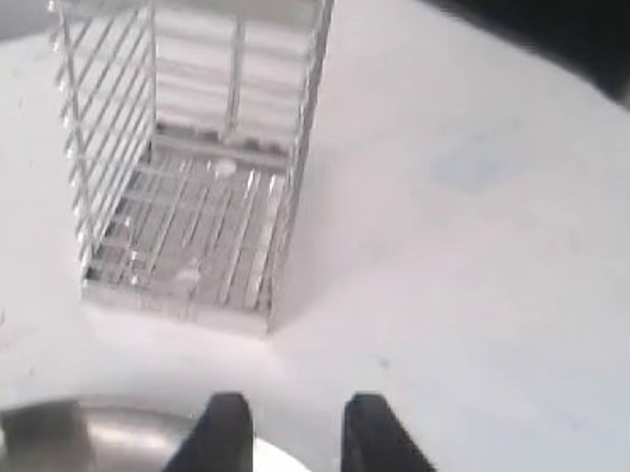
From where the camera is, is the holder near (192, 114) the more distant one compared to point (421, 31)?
No

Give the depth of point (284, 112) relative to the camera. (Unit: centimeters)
54.3 cm

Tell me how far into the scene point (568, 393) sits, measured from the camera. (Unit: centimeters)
40.6 cm

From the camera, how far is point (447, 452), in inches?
14.7 in

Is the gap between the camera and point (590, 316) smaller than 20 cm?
No

